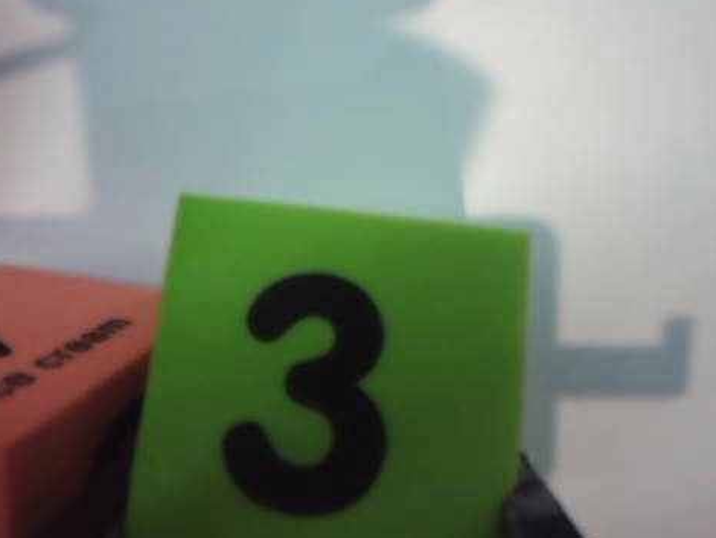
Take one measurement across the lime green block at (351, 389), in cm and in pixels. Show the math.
True span ≈ 4.7 cm
Endpoints: (152, 369), (520, 407)
Span in the image = sqrt((520 - 152)^2 + (407 - 369)^2) = 370 px
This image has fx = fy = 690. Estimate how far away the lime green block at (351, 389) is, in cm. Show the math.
Depth = focal length * true span / span in the image = 690 * 4.7 / 370 = 8.8 cm
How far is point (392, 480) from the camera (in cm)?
8.7
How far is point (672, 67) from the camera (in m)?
0.14
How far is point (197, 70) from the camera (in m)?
0.14
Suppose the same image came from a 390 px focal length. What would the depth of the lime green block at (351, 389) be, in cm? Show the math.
Depth = focal length * true span / span in the image = 390 * 4.7 / 370 = 5.0 cm
